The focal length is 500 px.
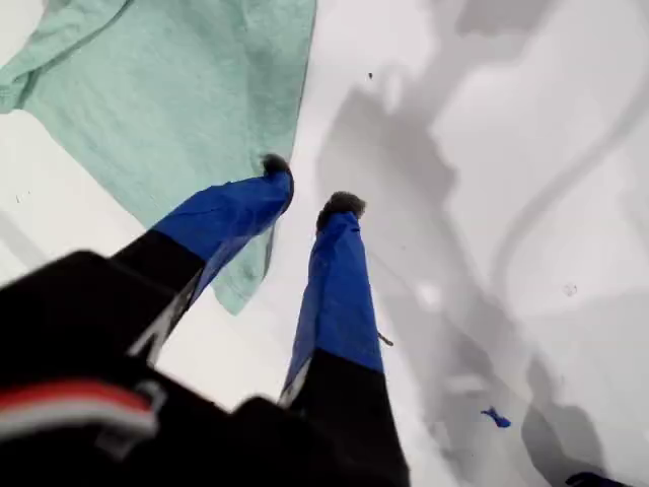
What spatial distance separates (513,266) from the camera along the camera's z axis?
208mm

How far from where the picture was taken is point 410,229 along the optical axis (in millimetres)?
229

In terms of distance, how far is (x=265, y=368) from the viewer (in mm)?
320

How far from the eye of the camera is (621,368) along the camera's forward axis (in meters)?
0.20

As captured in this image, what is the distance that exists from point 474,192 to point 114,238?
0.27 metres

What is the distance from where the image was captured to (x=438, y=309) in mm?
235

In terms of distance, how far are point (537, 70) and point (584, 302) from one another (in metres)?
0.09

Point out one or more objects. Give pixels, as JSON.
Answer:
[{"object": "tshirt", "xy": [171, 91]}]

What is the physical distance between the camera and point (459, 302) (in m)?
0.23

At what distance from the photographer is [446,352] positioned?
240mm

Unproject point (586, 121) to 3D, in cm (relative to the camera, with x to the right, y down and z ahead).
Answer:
(9.4, -4.4, 17.8)

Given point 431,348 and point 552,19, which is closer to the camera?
point 552,19

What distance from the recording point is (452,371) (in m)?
0.24

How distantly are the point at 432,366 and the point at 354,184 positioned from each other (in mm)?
99

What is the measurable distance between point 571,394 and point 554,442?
1.11 inches

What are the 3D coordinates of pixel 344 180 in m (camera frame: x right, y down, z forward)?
(0.011, -0.031, 0.238)
